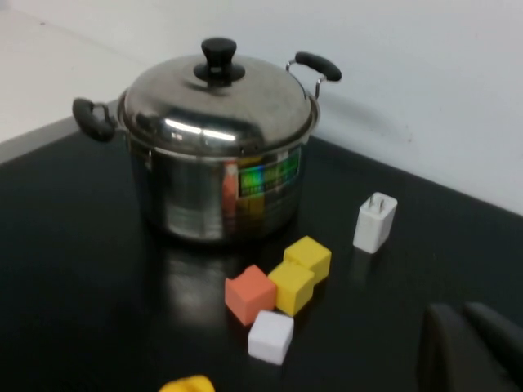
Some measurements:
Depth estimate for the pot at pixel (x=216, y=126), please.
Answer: It's 47.4cm away.
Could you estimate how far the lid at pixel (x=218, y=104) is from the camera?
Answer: I'd estimate 48.6cm.
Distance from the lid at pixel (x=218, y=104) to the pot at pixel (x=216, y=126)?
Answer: ~2.6cm
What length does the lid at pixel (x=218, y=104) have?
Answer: I make the lid at pixel (x=218, y=104) about 19.7cm.
